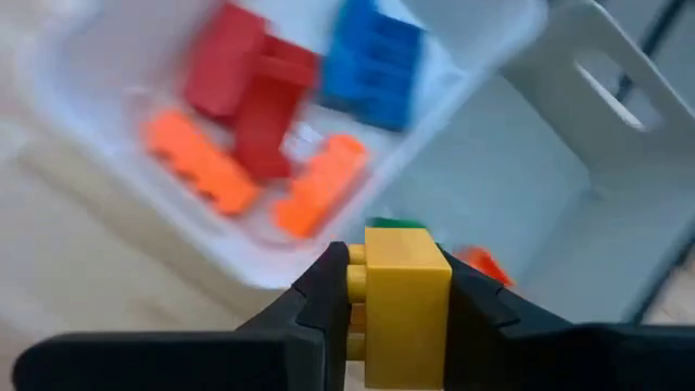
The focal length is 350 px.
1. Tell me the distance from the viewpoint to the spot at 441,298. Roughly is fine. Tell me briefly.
About 0.08 metres.
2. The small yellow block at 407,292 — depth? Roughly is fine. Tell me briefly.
Depth: 0.08 metres.
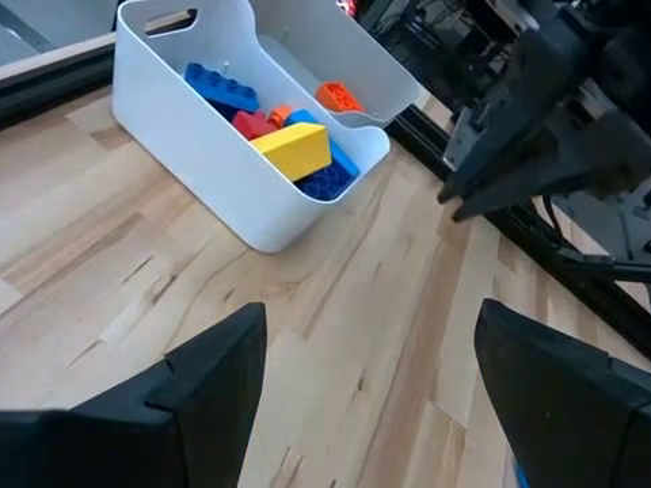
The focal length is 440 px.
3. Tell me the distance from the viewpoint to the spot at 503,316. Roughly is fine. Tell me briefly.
About 0.09 metres.
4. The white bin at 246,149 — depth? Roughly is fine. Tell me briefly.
Depth: 0.28 metres.
